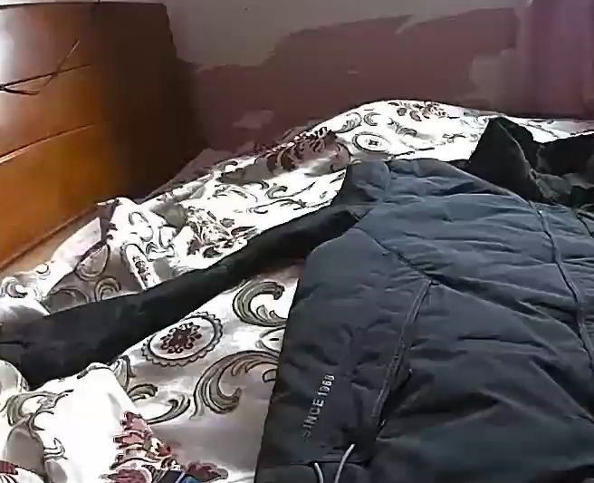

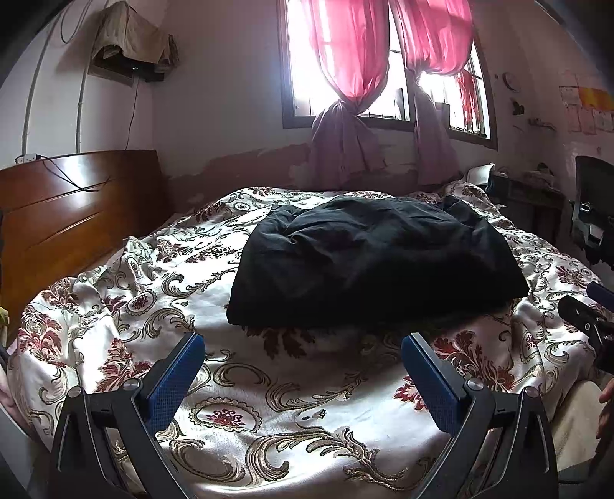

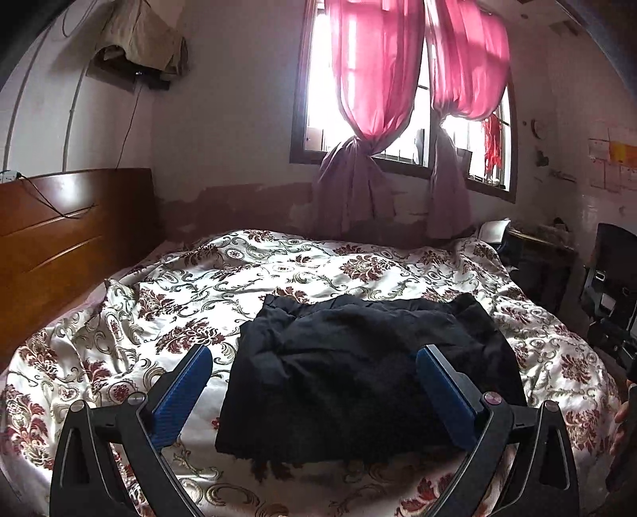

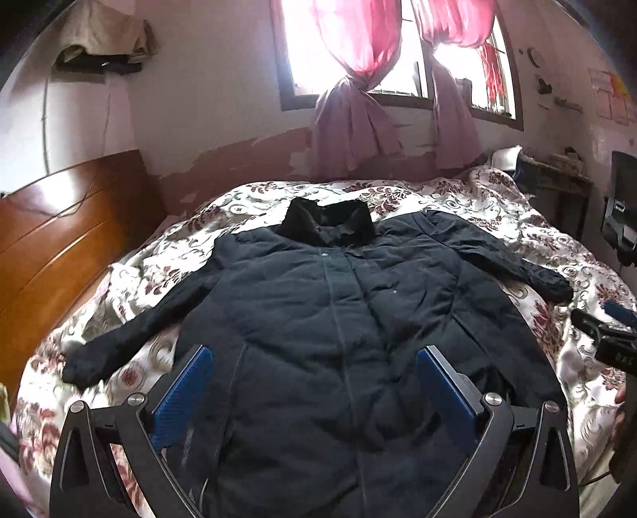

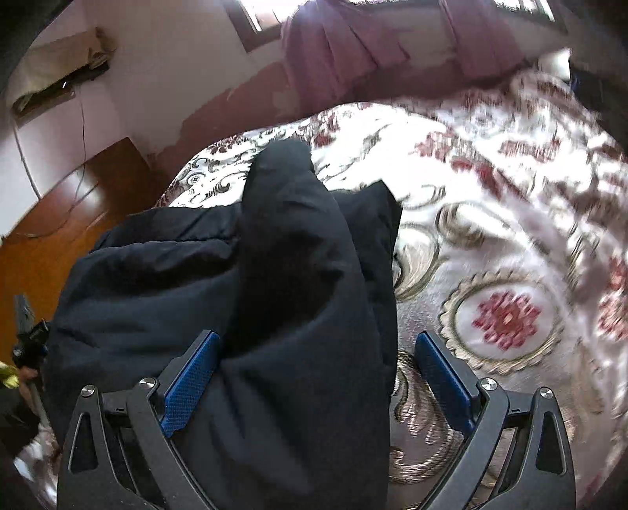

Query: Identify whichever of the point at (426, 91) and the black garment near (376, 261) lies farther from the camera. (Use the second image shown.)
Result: The point at (426, 91).
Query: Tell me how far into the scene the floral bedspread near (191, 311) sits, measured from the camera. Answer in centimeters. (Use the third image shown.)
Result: ~59.7 cm.
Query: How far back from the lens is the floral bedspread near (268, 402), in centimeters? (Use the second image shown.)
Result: ~23.2 cm.
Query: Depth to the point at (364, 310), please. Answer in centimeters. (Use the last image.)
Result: ~10.2 cm.
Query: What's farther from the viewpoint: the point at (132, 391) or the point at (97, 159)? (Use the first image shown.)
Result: The point at (97, 159).
